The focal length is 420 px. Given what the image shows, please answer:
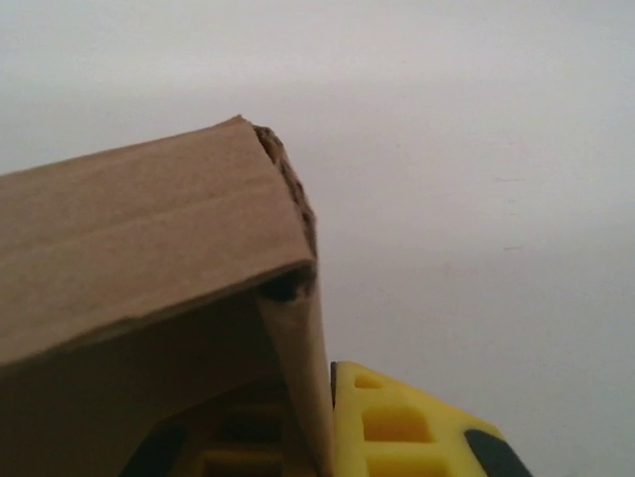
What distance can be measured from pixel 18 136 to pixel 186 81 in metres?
0.070

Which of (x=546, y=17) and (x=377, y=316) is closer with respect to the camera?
(x=377, y=316)

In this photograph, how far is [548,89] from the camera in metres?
0.209

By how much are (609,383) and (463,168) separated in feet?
0.322

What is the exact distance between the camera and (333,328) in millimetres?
143

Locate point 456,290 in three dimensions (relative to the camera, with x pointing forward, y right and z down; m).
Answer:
(0.153, 0.052, 0.020)

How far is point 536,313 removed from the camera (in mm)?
152

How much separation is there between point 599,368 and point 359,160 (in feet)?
0.391

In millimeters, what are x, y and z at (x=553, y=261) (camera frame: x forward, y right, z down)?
(163, 95, 9)

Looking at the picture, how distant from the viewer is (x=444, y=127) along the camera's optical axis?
0.621 feet

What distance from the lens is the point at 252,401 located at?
74 millimetres

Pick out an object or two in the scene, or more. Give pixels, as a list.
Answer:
- paper box (135,233)

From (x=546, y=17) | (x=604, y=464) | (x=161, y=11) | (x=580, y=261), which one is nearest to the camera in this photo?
(x=604, y=464)

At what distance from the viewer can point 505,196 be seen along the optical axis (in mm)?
175

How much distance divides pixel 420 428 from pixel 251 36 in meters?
0.194

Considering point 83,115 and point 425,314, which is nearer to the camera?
point 425,314

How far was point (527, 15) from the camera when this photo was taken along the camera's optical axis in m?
0.236

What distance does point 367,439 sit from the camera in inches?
2.54
